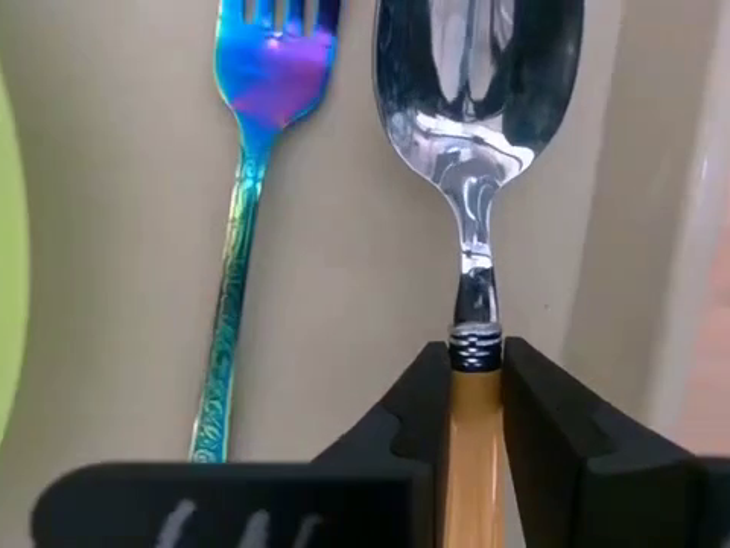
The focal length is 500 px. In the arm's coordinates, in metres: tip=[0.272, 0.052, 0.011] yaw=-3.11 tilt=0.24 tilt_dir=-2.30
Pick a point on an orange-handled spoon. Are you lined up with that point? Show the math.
Orange-handled spoon: at (479, 92)
Going straight down, the gripper lands at: (448, 336)
Error right in the image ~ 0.003 m
Error up in the image ~ 0.057 m
Image right, in the arm's axes = (cos(yaw), sin(yaw)) = (cos(-3.11), sin(-3.11)) = (-1.000, -0.032)
Image up, in the arm's axes = (-sin(yaw), cos(yaw)) = (0.032, -1.000)
Move = error right * image right + error up * image up = 0.003 * (-1.000, -0.032) + 0.057 * (0.032, -1.000) = (-0.001, -0.057) m
Goal = tip + move = (0.272, 0.052) + (-0.001, -0.057) = (0.271, -0.005) m
Distance to move = sqrt((-0.001)**2 + (-0.057)**2) = 0.057 m
Lined up (within 0.02 m)? 0.057 >= 0.02, so no
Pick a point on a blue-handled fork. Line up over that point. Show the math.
Blue-handled fork: at (242, 261)
Going straight down, the gripper lands at: (448, 336)
Error right in the image ~ -0.048 m
Error up in the image ~ 0.022 m
Image right, in the arm's axes = (cos(yaw), sin(yaw)) = (cos(-3.11), sin(-3.11)) = (-1.000, -0.032)
Image up, in the arm's axes = (-sin(yaw), cos(yaw)) = (0.032, -1.000)
Move = error right * image right + error up * image up = -0.048 * (-1.000, -0.032) + 0.022 * (0.032, -1.000) = (0.049, -0.020) m
Goal = tip + move = (0.272, 0.052) + (0.049, -0.020) = (0.321, 0.032) m
Distance to move = sqrt(0.049**2 + (-0.020)**2) = 0.053 m
Lined up already (within 0.02 m)? 0.053 >= 0.02, so no
